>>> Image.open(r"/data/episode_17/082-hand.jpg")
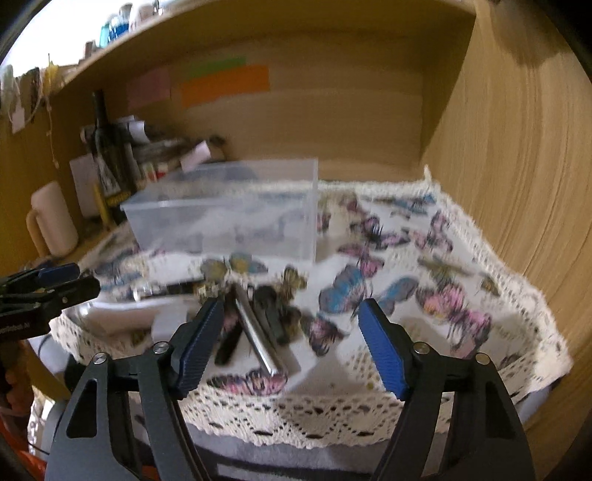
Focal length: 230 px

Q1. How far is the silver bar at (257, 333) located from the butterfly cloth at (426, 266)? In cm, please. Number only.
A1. 17.4

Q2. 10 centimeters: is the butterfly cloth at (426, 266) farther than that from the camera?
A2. Yes.

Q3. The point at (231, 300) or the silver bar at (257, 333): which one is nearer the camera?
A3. silver bar at (257, 333)

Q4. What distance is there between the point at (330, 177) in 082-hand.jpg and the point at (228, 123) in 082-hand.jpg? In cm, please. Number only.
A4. 25.2

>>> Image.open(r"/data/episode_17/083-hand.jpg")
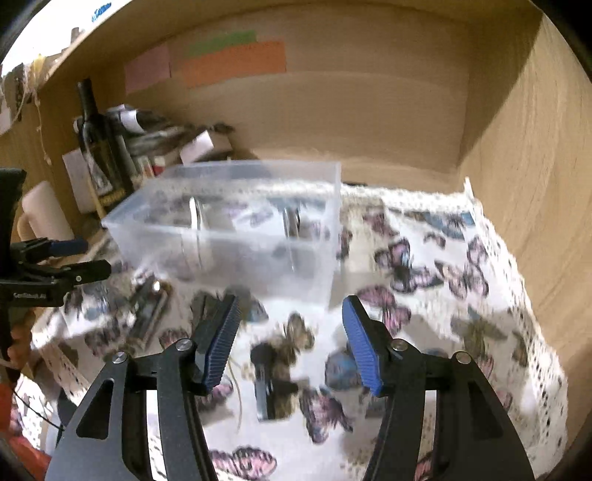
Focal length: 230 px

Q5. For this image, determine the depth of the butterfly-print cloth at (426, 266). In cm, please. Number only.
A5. 22.1

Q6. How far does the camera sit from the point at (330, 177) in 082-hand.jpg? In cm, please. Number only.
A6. 47.4

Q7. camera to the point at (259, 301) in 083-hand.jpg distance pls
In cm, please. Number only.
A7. 20.3

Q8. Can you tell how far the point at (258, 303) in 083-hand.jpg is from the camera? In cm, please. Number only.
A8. 20.2

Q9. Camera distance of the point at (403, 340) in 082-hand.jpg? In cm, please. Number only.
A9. 7.6

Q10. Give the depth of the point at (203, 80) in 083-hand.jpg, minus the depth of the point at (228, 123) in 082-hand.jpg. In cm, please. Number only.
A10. -10.7

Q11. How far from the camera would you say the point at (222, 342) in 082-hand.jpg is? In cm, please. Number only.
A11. 16.8

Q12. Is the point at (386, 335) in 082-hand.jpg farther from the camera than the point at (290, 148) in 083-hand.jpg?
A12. No.

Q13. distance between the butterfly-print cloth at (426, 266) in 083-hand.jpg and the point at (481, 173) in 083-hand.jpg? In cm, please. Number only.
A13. 18.8

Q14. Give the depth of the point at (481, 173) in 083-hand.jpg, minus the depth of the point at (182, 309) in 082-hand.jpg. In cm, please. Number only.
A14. 7.1

